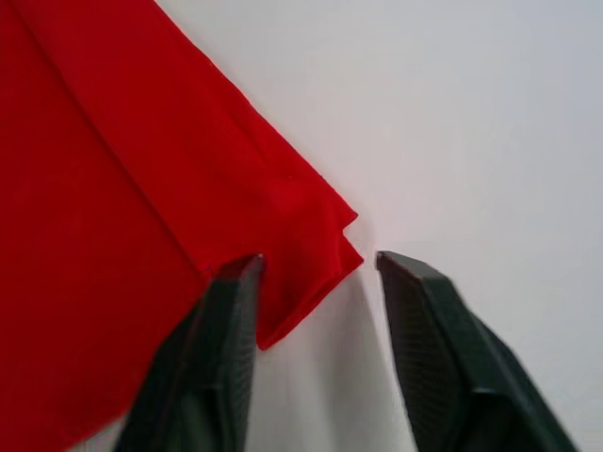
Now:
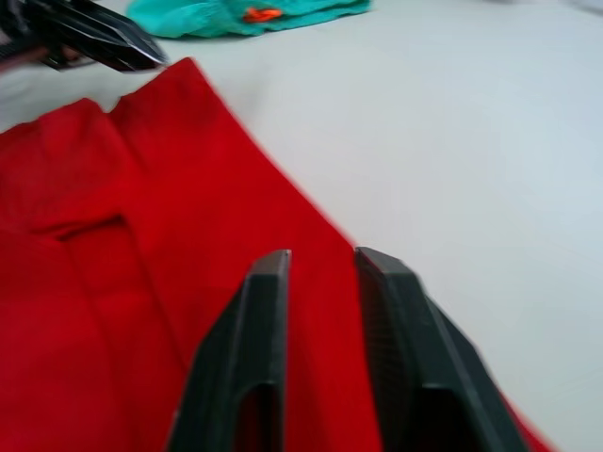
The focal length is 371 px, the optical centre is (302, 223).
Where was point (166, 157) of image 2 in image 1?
out of view
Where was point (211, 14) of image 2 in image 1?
out of view
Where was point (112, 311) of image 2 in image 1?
out of view
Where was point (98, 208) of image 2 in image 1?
out of view
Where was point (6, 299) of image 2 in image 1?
out of view
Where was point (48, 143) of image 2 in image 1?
out of view
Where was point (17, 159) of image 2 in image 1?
out of view
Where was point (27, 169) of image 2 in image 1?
out of view
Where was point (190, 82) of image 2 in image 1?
out of view
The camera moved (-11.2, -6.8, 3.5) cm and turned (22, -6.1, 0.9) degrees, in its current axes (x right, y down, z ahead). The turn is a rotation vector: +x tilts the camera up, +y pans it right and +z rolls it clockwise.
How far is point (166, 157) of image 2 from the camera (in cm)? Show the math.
Match in image 1: out of view, so can't triangulate
Estimated depth ≈ 23.3 cm
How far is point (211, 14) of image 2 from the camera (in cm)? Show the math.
Match in image 1: out of view, so can't triangulate
Estimated depth ≈ 38.1 cm
